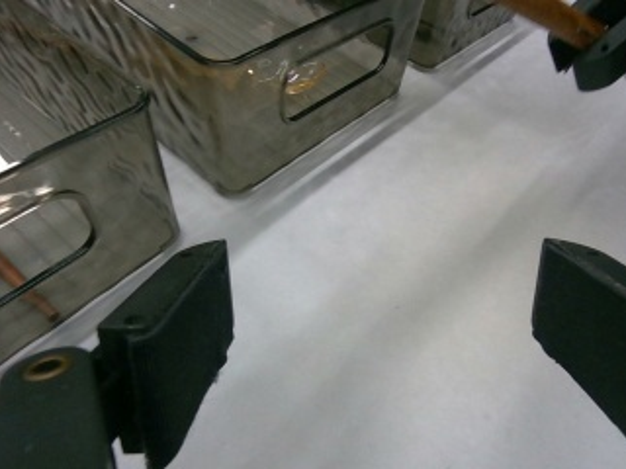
(1) What distance is there between the spot at [171, 383] and the spot at [118, 301]? In cm, please.
Solution: Approximately 12.6 cm.
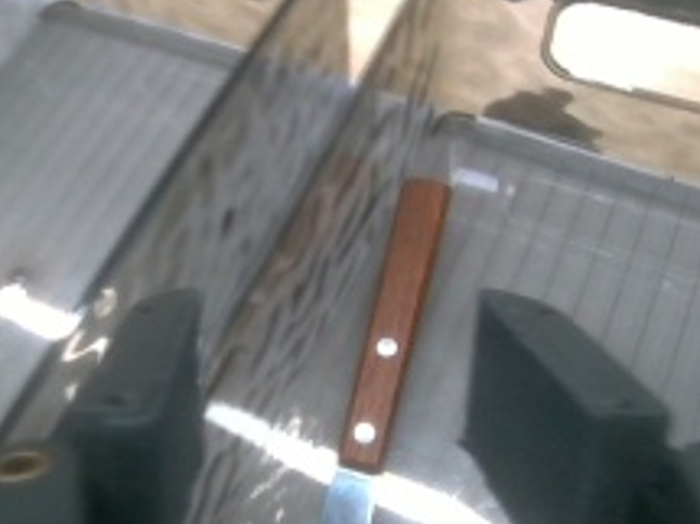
(2) What distance is there between the spot at [327, 1] and the spot at [405, 372]? In cm, please.
Solution: Approximately 11.8 cm.
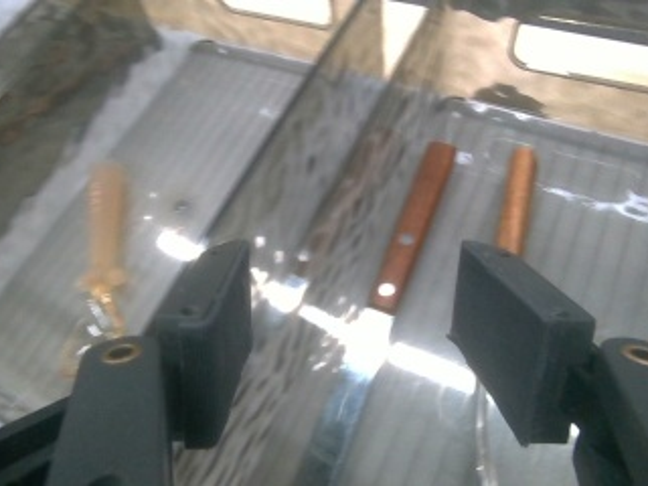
(3) What distance is there between the spot at [428, 193] and the spot at [466, 104]? In cm, please.
Solution: Approximately 7.2 cm.
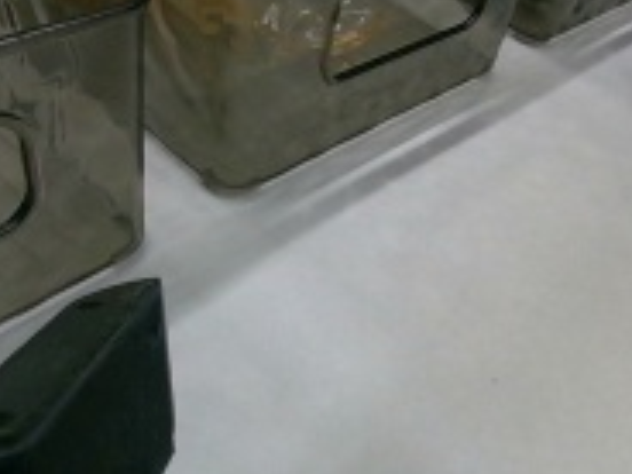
(4) What distance is there between the spot at [283, 273] and the spot at [434, 317]? In cm, please.
Solution: Approximately 4.6 cm.
